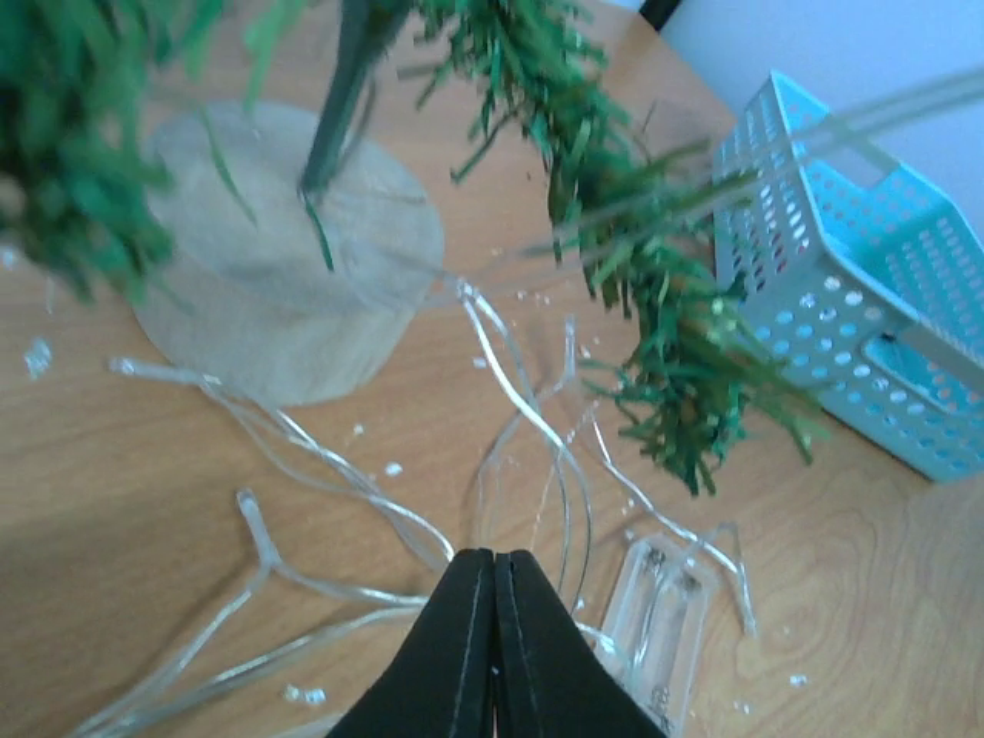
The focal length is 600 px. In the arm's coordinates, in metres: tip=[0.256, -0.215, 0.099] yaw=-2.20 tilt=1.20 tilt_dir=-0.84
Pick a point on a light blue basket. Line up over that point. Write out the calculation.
Light blue basket: pixel (832, 295)
Spot straight below the gripper: (495, 590)
Error right in the picture: about 0.210 m
Error up in the picture: about 0.199 m
Picture right, in the arm's axes = (cos(yaw), sin(yaw)) = (cos(-2.20), sin(-2.20)) = (-0.589, -0.808)
Picture up, in the arm's axes = (-sin(yaw), cos(yaw)) = (0.808, -0.589)
Move = error right * picture right + error up * picture up = 0.210 * (-0.589, -0.808) + 0.199 * (0.808, -0.589) = (0.037, -0.287) m
New position = tip + move = (0.256, -0.215) + (0.037, -0.287) = (0.293, -0.502) m
Length of the move = sqrt(0.037^2 + (-0.287)^2) = 0.289 m
Lined up before moving (within 0.02 m)? 0.289 >= 0.02, so no
